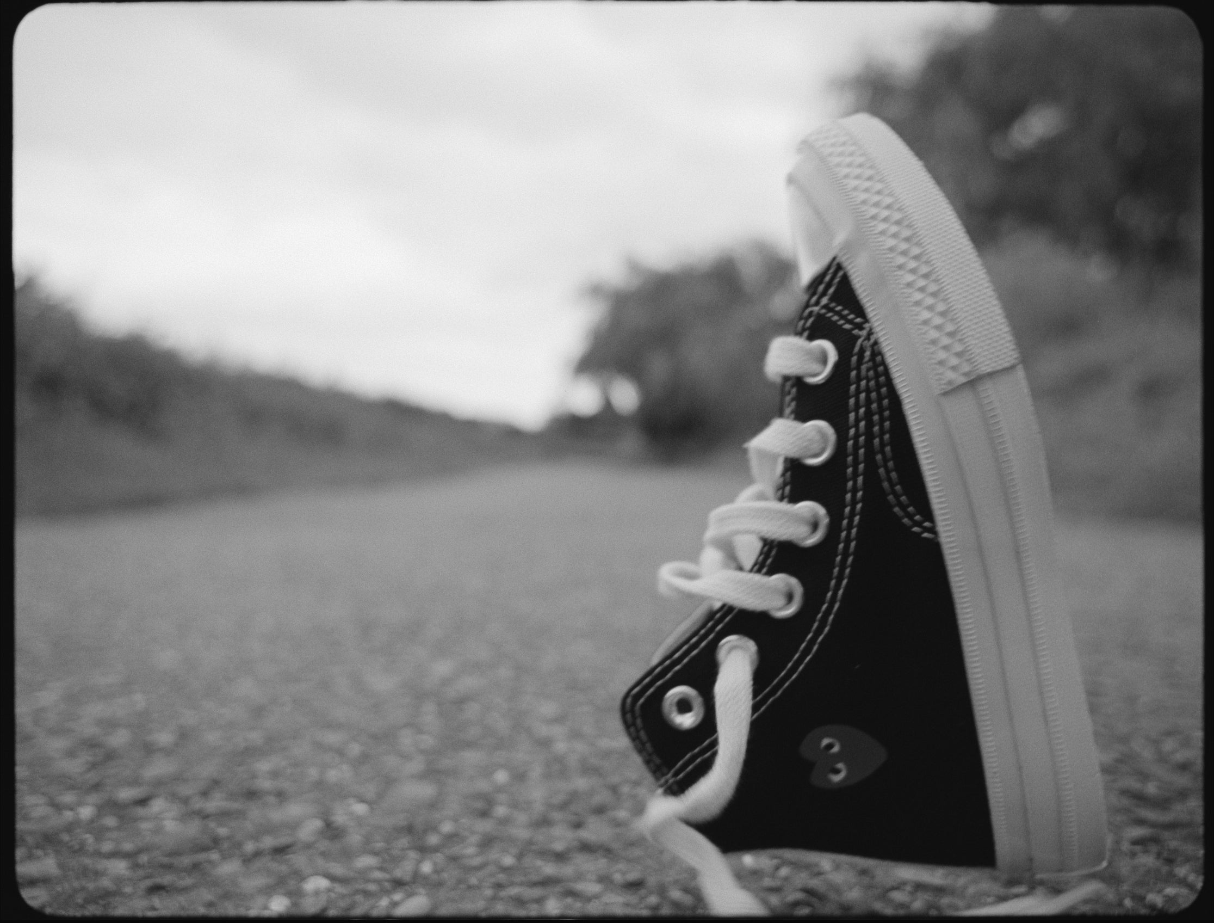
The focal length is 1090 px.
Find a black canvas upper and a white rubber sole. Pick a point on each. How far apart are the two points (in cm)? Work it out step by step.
Black canvas upper: at (840, 645), depth ≈ 40.6 cm
White rubber sole: at (965, 480), depth ≈ 39.0 cm
Difference across the image ≈ 7.4 cm
Depth difference = 40.6 - 39.0 = 1.6 cm
Distance = sqrt(difference across the image^2 + depth difference^2) = sqrt(7.4^2 + 1.6^2) = 7.6 cm
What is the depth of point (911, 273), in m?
0.401
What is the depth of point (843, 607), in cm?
40.7
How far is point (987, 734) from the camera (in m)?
0.392
